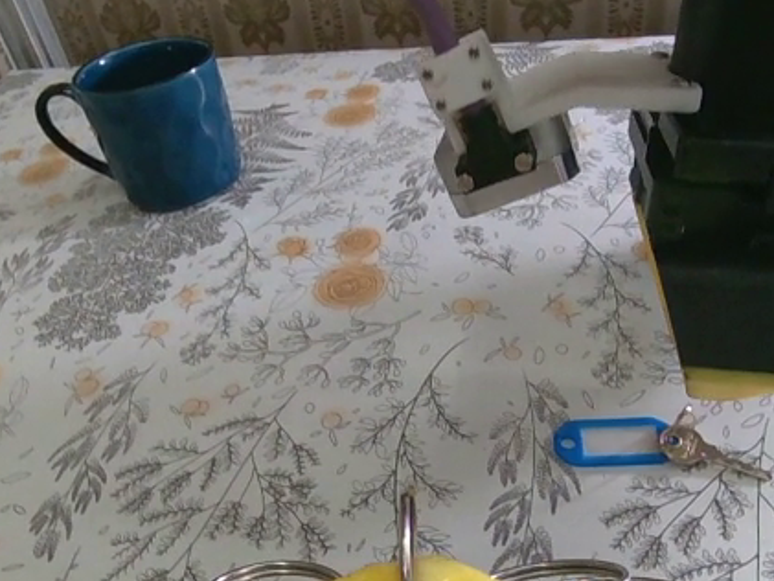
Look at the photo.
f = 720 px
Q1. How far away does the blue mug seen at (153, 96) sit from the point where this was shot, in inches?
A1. approximately 16.3 inches

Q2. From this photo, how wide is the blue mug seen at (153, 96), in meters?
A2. approximately 0.114 meters

